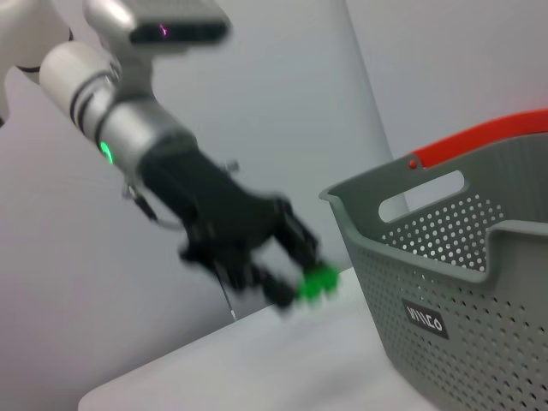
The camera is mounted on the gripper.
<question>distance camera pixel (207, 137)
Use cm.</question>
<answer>About 82.2 cm.</answer>
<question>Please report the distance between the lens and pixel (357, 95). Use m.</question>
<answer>About 0.859 m.</answer>
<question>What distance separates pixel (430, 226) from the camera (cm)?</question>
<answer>About 57.9 cm.</answer>
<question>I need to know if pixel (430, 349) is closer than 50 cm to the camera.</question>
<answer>Yes.</answer>
